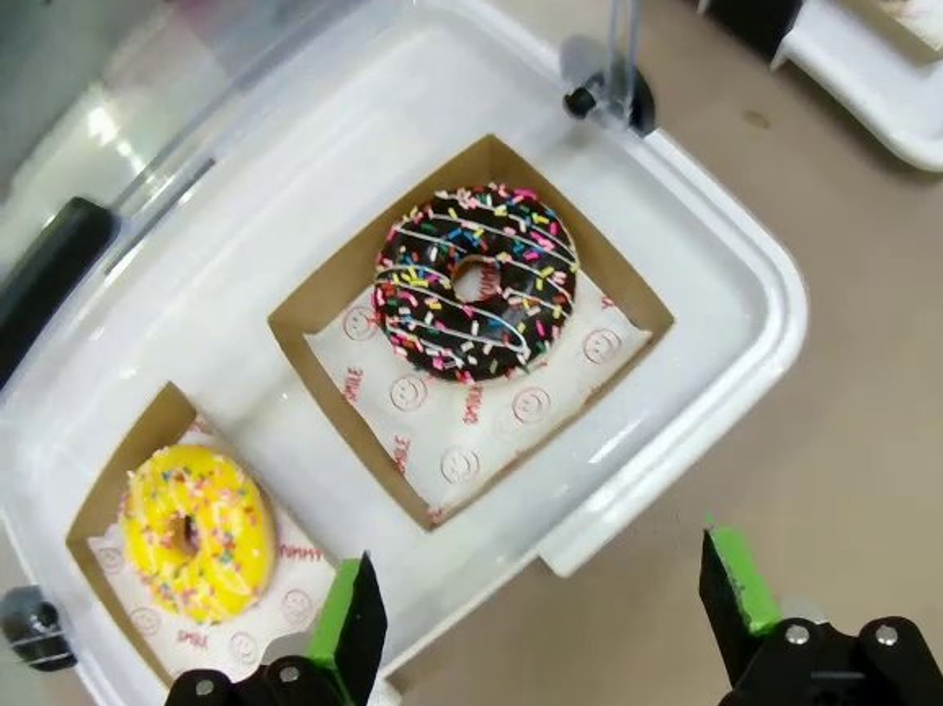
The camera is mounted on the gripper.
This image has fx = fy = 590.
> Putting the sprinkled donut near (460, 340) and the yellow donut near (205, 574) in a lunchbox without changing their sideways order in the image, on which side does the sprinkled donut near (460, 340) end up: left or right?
Right.
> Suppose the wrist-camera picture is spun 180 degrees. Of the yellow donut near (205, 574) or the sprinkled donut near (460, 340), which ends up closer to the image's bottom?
The sprinkled donut.
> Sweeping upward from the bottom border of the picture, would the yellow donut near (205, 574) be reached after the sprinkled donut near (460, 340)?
No.
